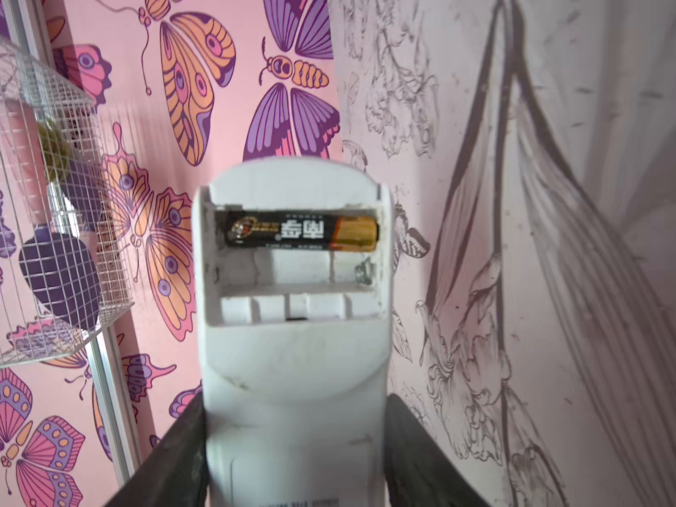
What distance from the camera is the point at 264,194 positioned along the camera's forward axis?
0.075 metres

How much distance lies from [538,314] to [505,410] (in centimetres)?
6.4

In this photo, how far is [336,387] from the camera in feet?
0.268

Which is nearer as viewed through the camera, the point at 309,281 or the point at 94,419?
the point at 309,281

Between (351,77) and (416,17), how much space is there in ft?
0.480

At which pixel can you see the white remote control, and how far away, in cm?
[293, 351], 7.8 cm

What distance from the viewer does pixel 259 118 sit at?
1.351 ft

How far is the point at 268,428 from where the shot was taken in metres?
0.080

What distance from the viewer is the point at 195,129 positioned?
1.293 ft

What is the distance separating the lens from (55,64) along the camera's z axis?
34.0 centimetres

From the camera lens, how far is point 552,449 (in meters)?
0.152

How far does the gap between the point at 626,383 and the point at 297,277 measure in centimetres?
12.2

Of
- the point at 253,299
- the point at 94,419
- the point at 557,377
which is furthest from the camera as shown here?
the point at 94,419

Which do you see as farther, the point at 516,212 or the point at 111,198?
the point at 111,198

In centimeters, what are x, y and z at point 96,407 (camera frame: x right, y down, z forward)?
(-39.3, 23.6, 41.3)

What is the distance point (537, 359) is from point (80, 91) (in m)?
0.484

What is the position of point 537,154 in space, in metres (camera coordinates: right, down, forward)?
(0.083, -0.040, 0.134)

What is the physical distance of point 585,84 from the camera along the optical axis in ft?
0.372
